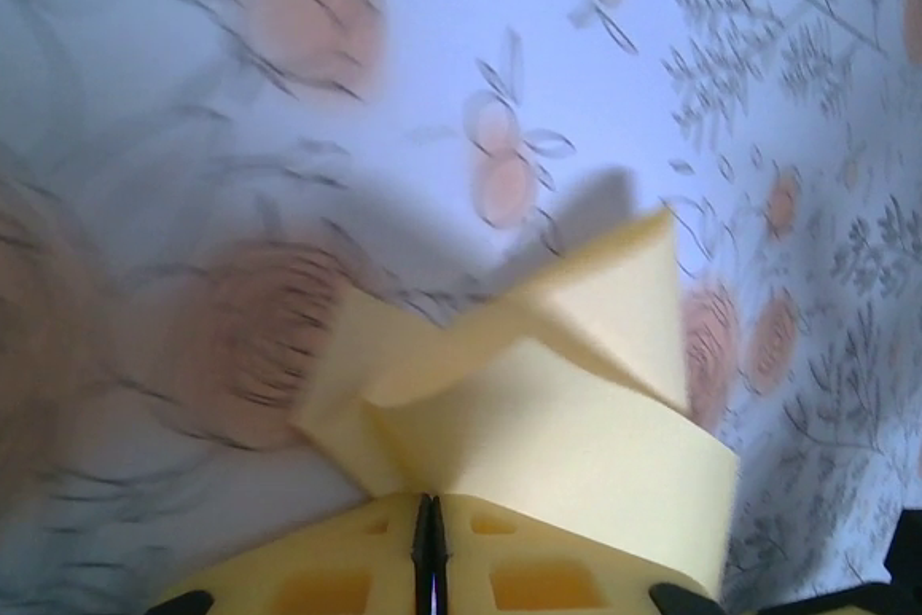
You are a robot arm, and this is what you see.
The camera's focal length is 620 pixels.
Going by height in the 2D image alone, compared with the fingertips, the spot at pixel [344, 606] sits lower.
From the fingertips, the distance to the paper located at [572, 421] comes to 3cm.
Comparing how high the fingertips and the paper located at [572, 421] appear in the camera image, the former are lower.
